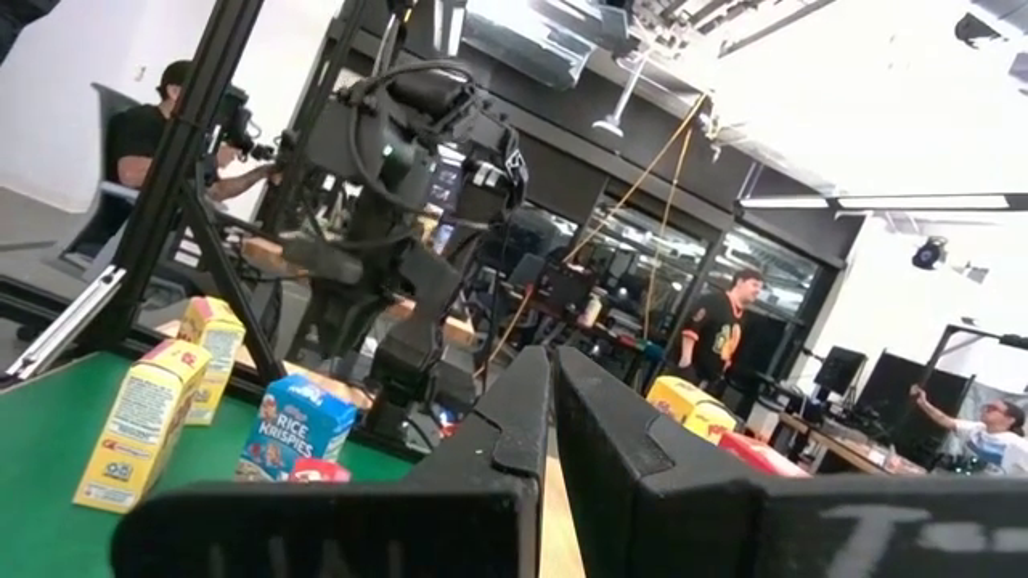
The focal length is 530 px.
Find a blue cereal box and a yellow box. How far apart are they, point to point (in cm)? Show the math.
Blue cereal box: at (305, 418), depth ≈ 47.4 cm
Yellow box: at (212, 328), depth ≈ 54.3 cm
Difference across the image ≈ 14.6 cm
Depth difference = 54.3 − 47.4 = 6.9 cm
Distance = √(difference across the image² + depth difference²) = √(14.6² + 6.9²) = 16.1 cm
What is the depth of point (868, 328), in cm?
471.2
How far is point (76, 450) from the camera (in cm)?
46.0
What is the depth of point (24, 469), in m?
0.416
